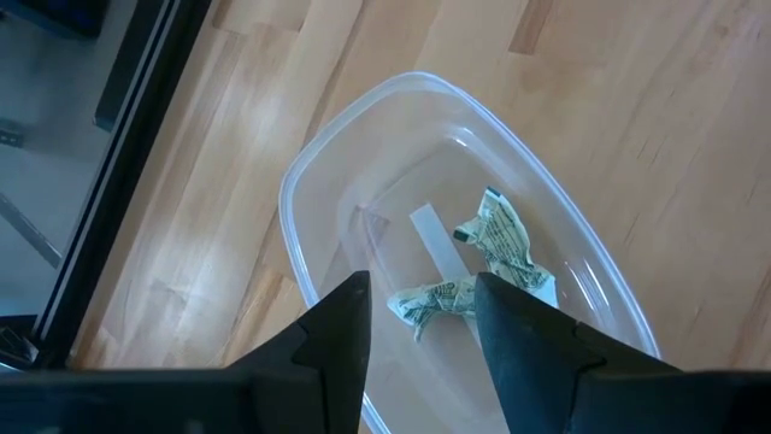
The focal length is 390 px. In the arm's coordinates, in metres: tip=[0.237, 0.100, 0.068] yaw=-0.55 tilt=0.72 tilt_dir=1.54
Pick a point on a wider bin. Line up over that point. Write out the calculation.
Wider bin: pixel (416, 146)
Spot straight below the gripper: (466, 299)
Error right in the image ≈ -0.023 m
Error up in the image ≈ 0.074 m
Image right, in the arm's axes = (cos(yaw), sin(yaw)) = (cos(-0.55), sin(-0.55)) = (0.853, -0.523)
Image up, in the arm's axes = (-sin(yaw), cos(yaw)) = (0.523, 0.853)
Move = error right × image right + error up × image up = -0.023 × (0.853, -0.523) + 0.074 × (0.523, 0.853) = (0.019, 0.075) m
Target = tip + move = (0.237, 0.100) + (0.019, 0.075) = (0.256, 0.175) m
Distance to move = √(0.019² + 0.075²) = 0.077 m
Lined up before the move (within 0.02 m)? 0.077 ≥ 0.02, so no
